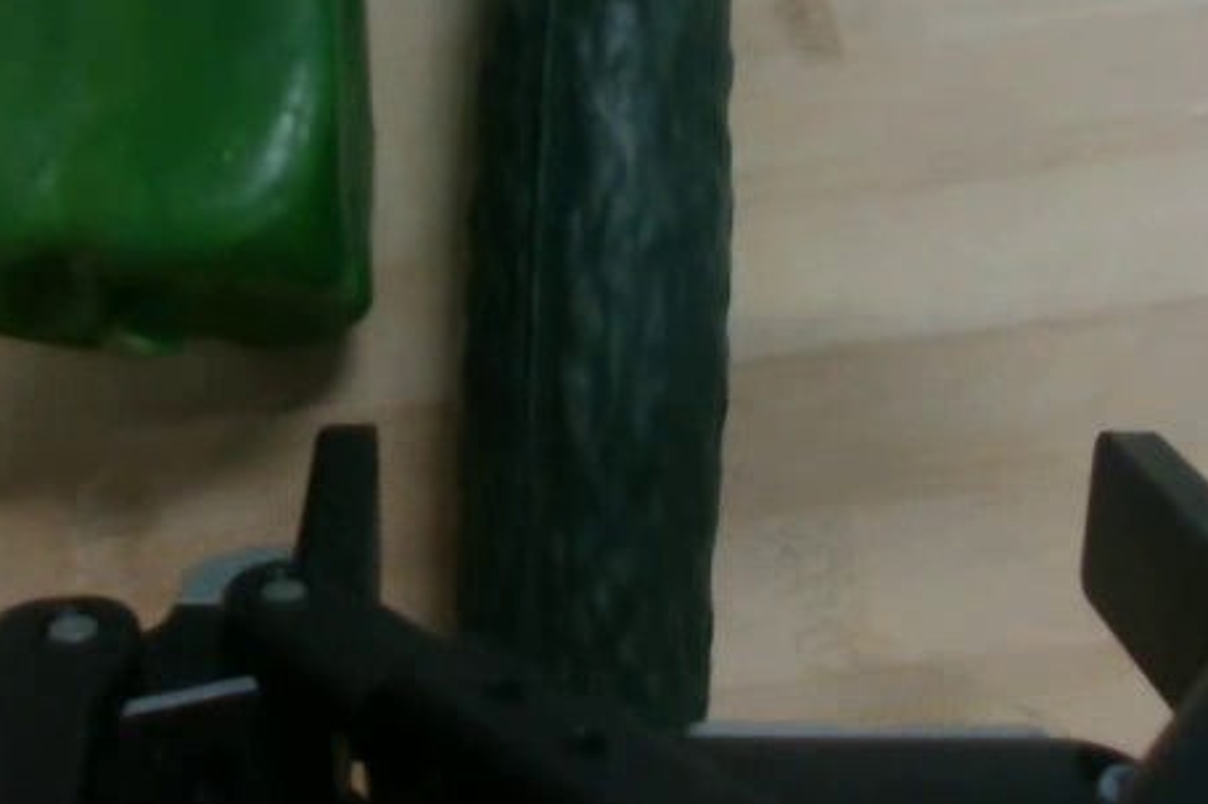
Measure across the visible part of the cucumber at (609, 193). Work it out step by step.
Actual size ≈ 4.0 cm
Opposite edges: (469, 188), (731, 198)
Size in the image = √((731 − 469)² + (198 − 188)²) = 262 px
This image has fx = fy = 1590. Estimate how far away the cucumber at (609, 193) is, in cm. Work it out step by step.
Depth = focal length × actual size / size in the image = 1590 × 4.0 / 262 = 24.3 cm
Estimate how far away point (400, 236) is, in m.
0.262
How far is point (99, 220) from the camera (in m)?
0.204
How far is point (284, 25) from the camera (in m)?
0.212
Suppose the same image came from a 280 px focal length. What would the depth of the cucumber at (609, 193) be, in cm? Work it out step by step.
Depth = focal length × actual size / size in the image = 280 × 4.0 / 262 = 4.3 cm
